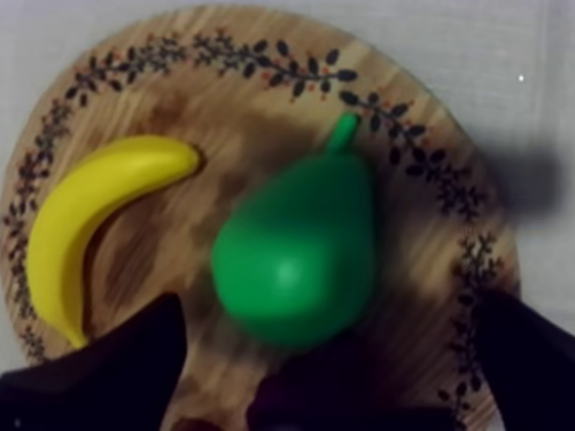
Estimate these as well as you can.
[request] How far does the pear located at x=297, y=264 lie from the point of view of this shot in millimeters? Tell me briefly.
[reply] 164 millimetres from the camera.
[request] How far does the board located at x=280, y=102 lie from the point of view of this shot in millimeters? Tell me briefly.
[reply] 205 millimetres from the camera.
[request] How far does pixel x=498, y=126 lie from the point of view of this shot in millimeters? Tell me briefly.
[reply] 187 millimetres from the camera.
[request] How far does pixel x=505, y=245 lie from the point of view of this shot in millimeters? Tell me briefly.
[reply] 185 millimetres from the camera.
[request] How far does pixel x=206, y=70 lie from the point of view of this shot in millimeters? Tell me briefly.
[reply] 211 millimetres from the camera.
